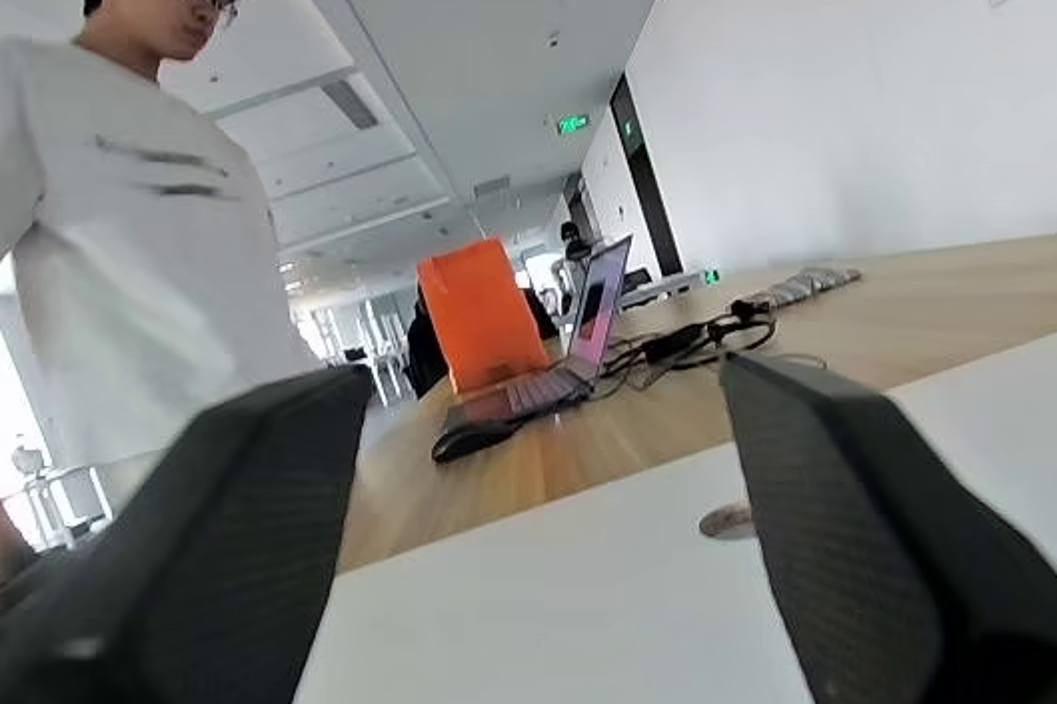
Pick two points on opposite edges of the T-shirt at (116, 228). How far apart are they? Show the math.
Real size ~ 38.8 cm
Edges: (18, 295), (238, 147)
Size in pixels = sqrt((238 - 18)**2 + (295 - 147)**2) = 265 px
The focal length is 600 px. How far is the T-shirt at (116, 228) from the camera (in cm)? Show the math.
Depth = focal length * real size / size in pixels = 600 * 38.8 / 265 = 87.8 cm
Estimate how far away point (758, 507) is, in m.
0.090
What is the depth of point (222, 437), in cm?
6.7
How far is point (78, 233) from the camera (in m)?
0.811
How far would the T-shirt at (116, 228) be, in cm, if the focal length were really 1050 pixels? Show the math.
Depth = focal length * real size / size in pixels = 1050 * 38.8 / 265 = 153.7 cm
